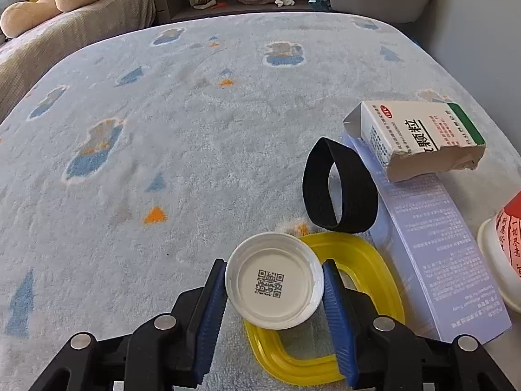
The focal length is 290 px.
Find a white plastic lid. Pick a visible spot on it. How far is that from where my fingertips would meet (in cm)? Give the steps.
Where the fingertips would meet: pixel (273, 278), depth ≈ 13.1 cm
White plastic lid: pixel (273, 273), depth ≈ 11.4 cm
Forward = object depth - fingertip depth = 11.4 - 13.1 = -1.7 cm
Right of the fingertips ≈ 0.0 cm
Down from the fingertips ≈ -0.6 cm
Straight-line distance = sqrt(forward^2 + right^2 + down^2) = sqrt((-1.7)^2 + 0.0^2 + (-0.6)^2) = 1.8 cm
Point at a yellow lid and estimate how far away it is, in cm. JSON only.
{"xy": [353, 255], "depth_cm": 13.7}
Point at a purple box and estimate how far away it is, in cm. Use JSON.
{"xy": [420, 234], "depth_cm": 12.5}
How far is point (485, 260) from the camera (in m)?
0.119
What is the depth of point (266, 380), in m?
0.115
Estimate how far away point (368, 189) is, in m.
0.135
